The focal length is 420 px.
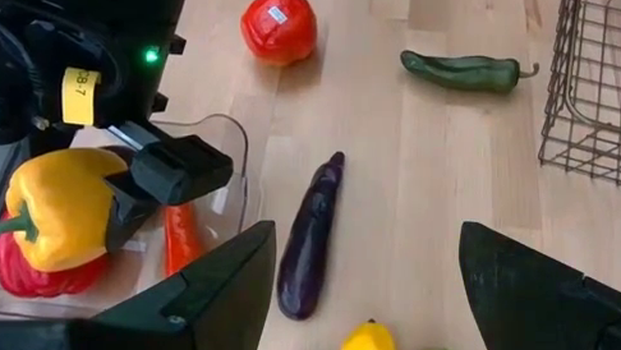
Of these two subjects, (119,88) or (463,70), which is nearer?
(119,88)

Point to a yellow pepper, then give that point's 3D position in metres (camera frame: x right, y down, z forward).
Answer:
(63, 203), at (-0.156, 0.018, 0.270)

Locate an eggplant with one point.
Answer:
(309, 235)

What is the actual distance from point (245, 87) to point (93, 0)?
274 millimetres

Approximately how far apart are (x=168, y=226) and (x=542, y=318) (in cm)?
36.0

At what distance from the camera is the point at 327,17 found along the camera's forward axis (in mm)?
498

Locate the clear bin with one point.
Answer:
(221,199)

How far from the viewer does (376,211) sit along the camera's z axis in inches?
15.94

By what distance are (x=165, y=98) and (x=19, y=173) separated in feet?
0.352

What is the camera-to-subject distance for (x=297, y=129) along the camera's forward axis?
1.461 feet

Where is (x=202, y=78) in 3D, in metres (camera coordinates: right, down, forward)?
(-0.123, -0.111, 0.480)

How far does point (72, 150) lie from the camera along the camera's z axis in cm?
29.1

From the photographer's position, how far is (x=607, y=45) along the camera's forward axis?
0.453 metres

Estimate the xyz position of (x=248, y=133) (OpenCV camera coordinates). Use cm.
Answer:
(-6.6, -4.5, 44.9)

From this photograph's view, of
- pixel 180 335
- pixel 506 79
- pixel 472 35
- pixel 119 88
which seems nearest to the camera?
pixel 180 335

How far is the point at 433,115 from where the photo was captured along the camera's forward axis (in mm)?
438

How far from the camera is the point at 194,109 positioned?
0.465 m

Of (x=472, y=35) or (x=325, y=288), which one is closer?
(x=325, y=288)

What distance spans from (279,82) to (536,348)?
16.82 inches

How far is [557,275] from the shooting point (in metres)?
0.072
